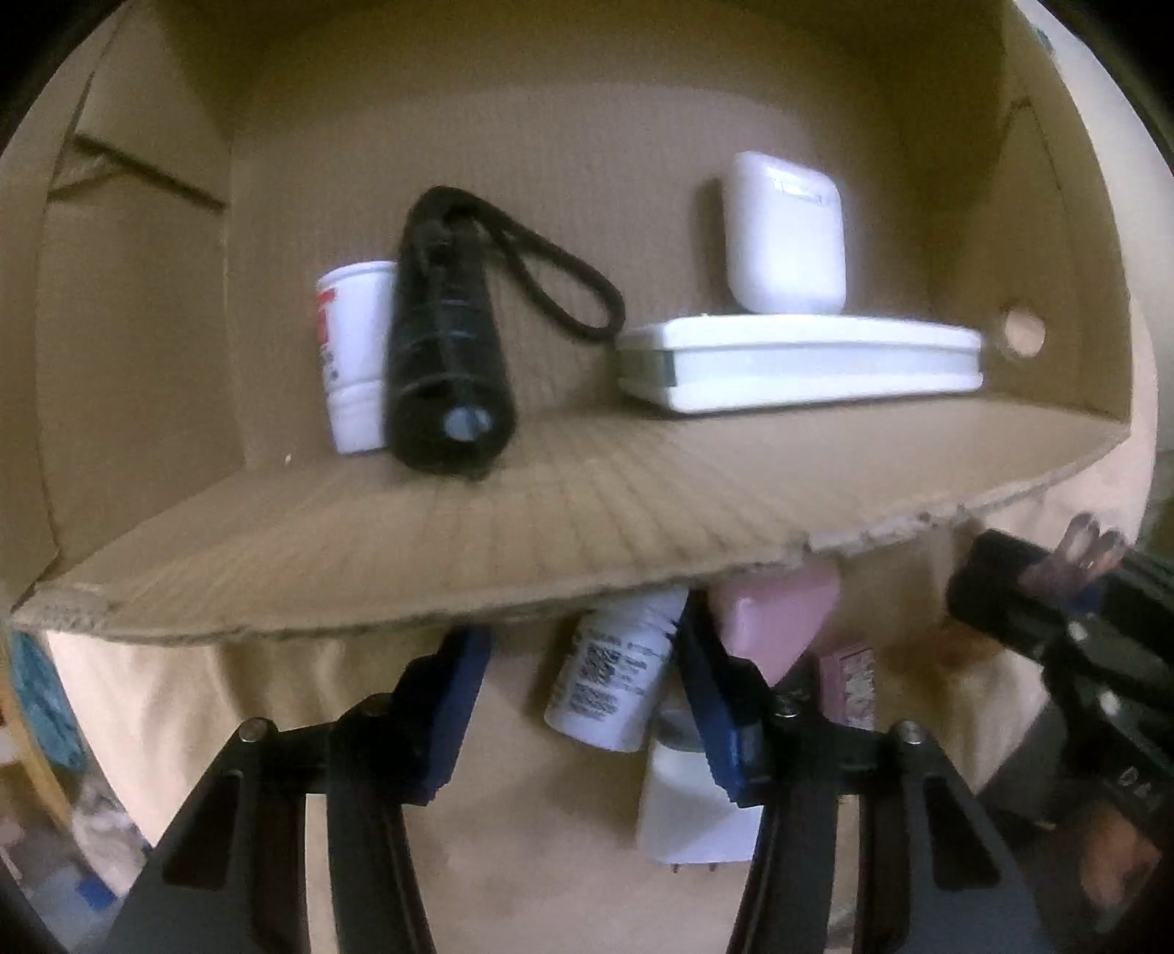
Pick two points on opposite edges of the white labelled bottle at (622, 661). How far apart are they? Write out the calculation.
Real size ≈ 2.3 cm
Endpoints: (572, 646), (666, 674)
Size in the image = √((666 − 572)² + (674 − 646)²) = 98 px
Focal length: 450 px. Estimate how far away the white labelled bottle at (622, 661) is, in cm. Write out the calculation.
Depth = focal length × real size / size in the image = 450 × 2.3 / 98 = 10.6 cm
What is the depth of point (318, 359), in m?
0.10
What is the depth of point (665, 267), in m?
0.11
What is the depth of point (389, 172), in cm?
8.9
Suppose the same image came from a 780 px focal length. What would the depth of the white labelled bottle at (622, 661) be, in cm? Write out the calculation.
Depth = focal length × real size / size in the image = 780 × 2.3 / 98 = 18.3 cm
